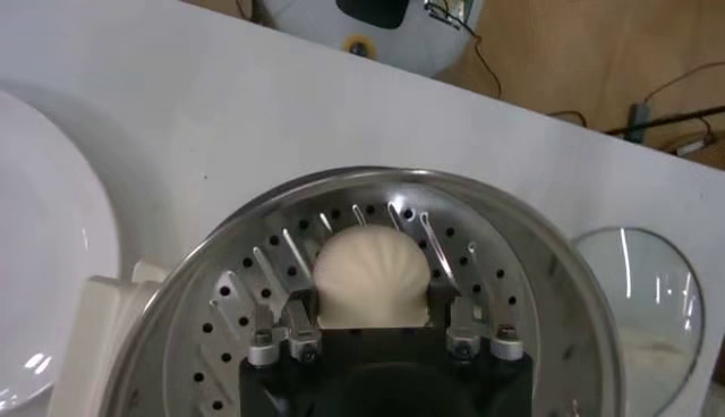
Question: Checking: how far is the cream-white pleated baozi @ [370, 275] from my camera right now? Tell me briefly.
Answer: It's 0.8 feet away.

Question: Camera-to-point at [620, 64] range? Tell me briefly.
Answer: The depth is 4.3 feet.

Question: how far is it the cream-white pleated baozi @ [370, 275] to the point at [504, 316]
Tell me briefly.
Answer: 0.4 feet

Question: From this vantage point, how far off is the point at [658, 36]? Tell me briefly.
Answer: That's 4.3 feet.

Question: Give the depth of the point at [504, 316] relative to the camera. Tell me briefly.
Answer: 0.9 feet or so.

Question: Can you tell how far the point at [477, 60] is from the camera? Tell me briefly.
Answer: Somewhere near 3.9 feet.

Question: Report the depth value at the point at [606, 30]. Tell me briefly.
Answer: Maybe 4.2 feet.

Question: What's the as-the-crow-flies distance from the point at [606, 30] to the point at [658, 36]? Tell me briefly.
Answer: They're about 0.7 feet apart.

